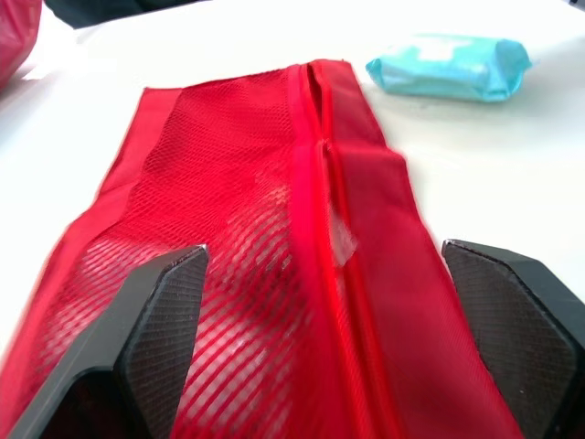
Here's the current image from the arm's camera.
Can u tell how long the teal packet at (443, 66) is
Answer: 9.3cm
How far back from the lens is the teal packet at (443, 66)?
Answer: 22.2cm
